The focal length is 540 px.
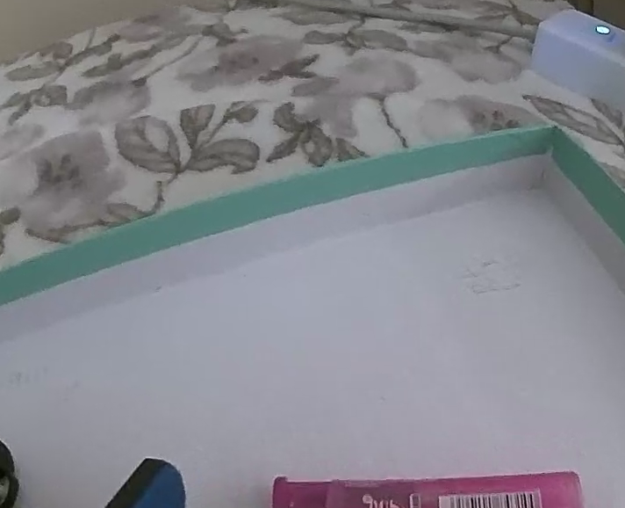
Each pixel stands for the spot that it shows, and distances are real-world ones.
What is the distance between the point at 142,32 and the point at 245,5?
0.078m

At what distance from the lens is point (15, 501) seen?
0.138m

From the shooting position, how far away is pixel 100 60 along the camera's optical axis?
342mm

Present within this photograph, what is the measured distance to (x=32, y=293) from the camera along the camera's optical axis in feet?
0.581

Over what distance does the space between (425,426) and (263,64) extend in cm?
23.2

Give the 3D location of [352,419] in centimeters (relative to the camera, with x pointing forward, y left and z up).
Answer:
(15.1, -1.1, -4.8)

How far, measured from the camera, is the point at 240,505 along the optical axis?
0.447 ft

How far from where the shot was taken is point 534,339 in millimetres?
162

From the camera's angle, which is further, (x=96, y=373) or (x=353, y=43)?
(x=353, y=43)

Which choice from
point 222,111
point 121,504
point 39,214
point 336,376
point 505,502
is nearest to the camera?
point 121,504

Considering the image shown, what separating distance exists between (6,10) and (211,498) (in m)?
0.445

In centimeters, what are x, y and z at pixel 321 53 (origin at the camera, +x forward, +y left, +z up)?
(30.5, -0.2, 11.9)

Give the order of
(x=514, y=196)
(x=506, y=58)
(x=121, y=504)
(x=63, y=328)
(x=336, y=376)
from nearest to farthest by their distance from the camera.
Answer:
(x=121, y=504) < (x=336, y=376) < (x=63, y=328) < (x=514, y=196) < (x=506, y=58)

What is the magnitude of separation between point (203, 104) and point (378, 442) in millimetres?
206

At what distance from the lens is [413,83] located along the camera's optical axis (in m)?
0.274

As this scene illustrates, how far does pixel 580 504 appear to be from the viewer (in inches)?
4.56

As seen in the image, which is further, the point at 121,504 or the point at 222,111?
the point at 222,111

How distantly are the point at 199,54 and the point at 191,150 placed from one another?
0.106m

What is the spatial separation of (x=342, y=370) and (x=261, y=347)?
2.8 centimetres

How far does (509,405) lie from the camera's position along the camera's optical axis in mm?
147

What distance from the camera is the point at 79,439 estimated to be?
6.07 inches

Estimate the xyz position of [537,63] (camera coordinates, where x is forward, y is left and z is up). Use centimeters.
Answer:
(27.7, -12.4, 11.2)
